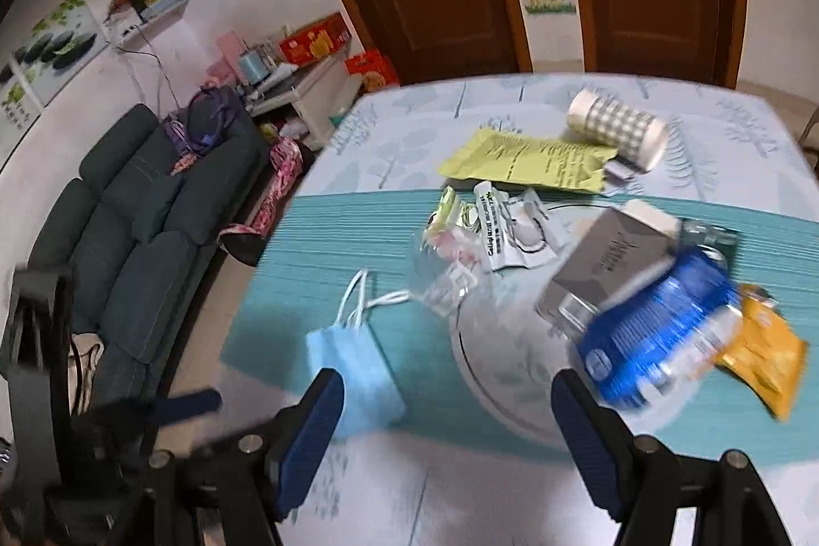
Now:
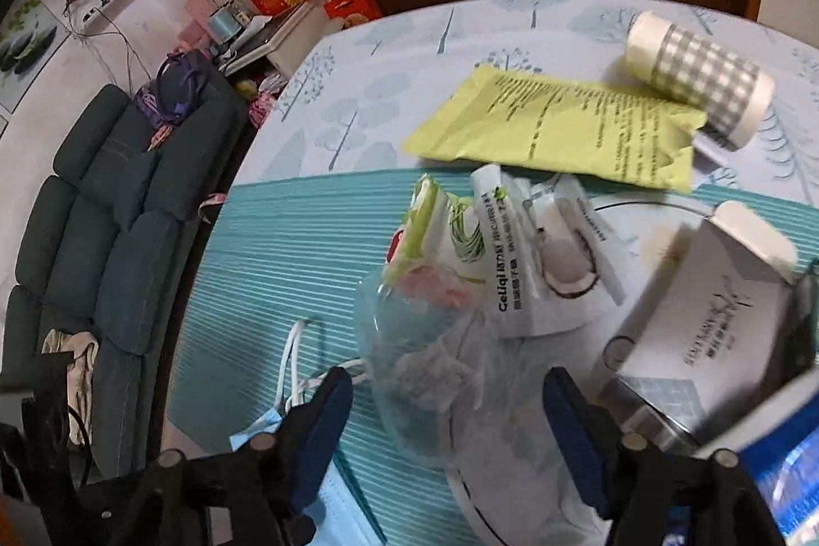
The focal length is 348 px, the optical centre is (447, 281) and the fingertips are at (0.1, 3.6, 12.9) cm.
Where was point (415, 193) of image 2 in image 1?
[443, 196]
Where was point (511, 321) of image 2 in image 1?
[495, 261]
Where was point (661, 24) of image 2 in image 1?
[591, 98]
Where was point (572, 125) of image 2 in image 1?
[533, 161]
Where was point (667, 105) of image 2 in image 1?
[592, 147]
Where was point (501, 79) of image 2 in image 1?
[495, 136]
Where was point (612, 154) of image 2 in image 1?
[554, 175]
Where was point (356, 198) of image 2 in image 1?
[400, 205]
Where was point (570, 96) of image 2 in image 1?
[535, 146]
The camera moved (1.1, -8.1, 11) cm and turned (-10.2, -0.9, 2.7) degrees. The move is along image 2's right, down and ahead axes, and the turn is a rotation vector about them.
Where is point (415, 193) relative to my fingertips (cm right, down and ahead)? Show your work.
Match in image 1: (443, 196)
Lens distortion: small
Corrected for the turn = (443, 196) rotated by (10.2, 0.9, -2.7) degrees = (443, 127)
Shift in y = 127 - 193 = -66 px
Pixels from centre = 127 - 281 = -154 px
Depth = (focal length * move down - pixels from centre * move ahead) / shift = (348 * (-8.1) - (-154) * 11) / (-66) = (-2818.8 - (-1694)) / (-66) = -1124.8 / (-66) = 17.0 cm
Right of the camera = (x - centre x) * depth / focal length = (415 - 447) * 17.0 / 348 = -1.6 cm
Down from the camera = (y - centre y) * depth / focal length = (193 - 281) * 17.0 / 348 = -4.3 cm
From the fingertips = (right, down, depth) - fingertips = (-1.6, -4.3, 17.0) - (0.1, 3.6, 12.9) = (-1.7, -7.9, 4.1) cm
Between the fingers? no
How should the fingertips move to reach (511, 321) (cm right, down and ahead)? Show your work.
Match in image 1: (495, 261)
Lens distortion: small
Corrected for the turn = (495, 261) rotated by (10.2, 0.9, -2.7) degrees = (499, 195)
Shift in y = 195 - 321 = -126 px
Pixels from centre = 195 - 281 = -86 px
Depth = (focal length * move down - pixels from centre * move ahead) / shift = (348 * (-8.1) - (-86) * 11) / (-126) = (-2818.8 - (-946)) / (-126) = -1872.8 / (-126) = 14.9 cm
Right of the camera = (x - centre x) * depth / focal length = (511 - 447) * 14.9 / 348 = 2.7 cm
Down from the camera = (y - centre y) * depth / focal length = (321 - 281) * 14.9 / 348 = 1.7 cm
From the fingertips = (right, down, depth) - fingertips = (2.7, 1.7, 14.9) - (0.1, 3.6, 12.9) = (2.6, -1.9, 2.0) cm
Between the fingers? no
